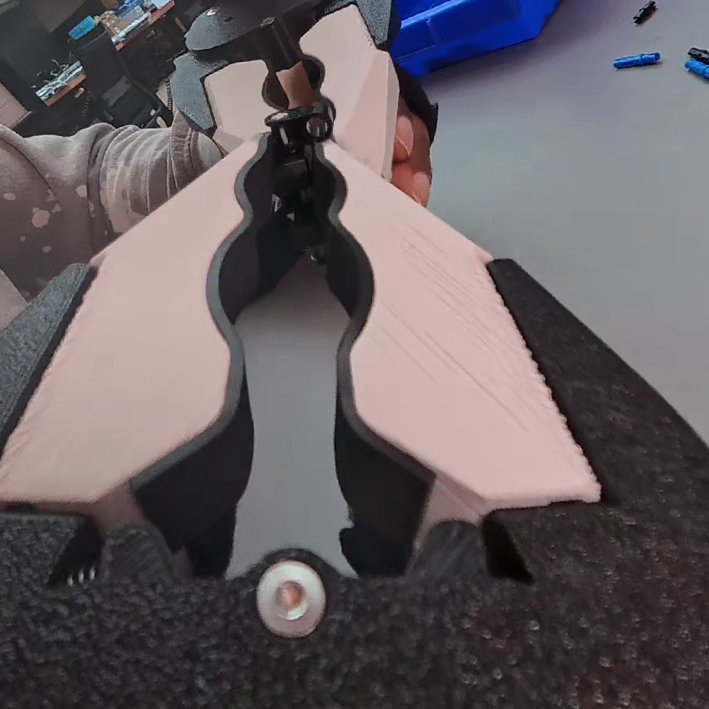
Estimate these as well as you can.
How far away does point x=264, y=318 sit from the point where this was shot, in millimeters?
357
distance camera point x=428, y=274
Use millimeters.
94
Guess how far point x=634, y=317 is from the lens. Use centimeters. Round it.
22
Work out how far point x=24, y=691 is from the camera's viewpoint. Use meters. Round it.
0.05
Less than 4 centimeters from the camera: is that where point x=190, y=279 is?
no
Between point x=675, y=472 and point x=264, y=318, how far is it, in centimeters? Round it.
30
